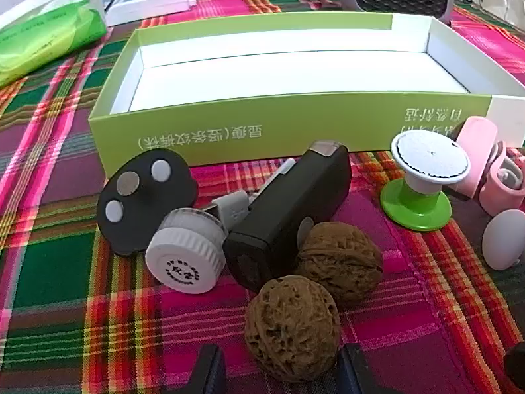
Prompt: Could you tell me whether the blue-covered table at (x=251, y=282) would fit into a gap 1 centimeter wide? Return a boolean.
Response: I can't answer that: there isn't a blue-covered table in the photo.

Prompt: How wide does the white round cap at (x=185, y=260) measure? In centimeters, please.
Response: Approximately 2.6 centimeters.

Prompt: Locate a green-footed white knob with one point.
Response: (x=427, y=174)

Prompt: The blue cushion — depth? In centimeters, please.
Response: There isn't a blue cushion in this view.

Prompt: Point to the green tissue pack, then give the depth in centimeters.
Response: (x=40, y=42), 30.6 centimeters

